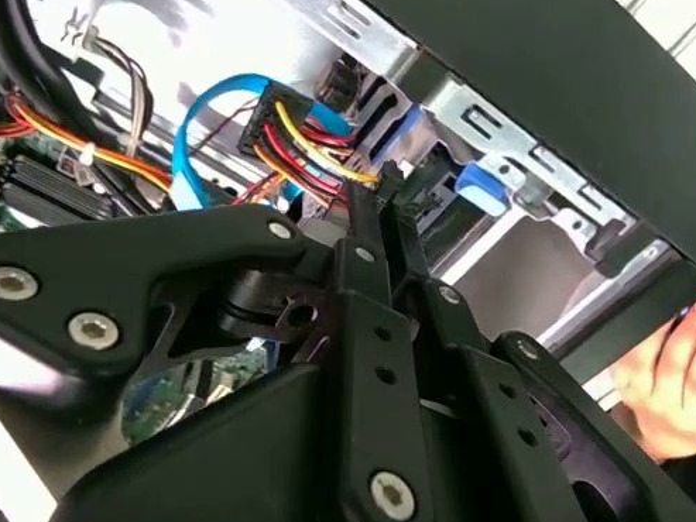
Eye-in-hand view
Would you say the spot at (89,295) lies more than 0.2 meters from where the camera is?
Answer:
No.
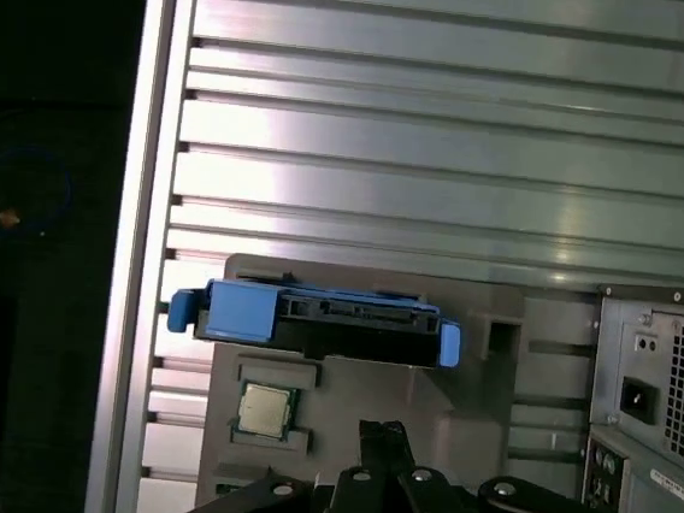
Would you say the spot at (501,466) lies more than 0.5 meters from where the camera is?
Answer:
No.
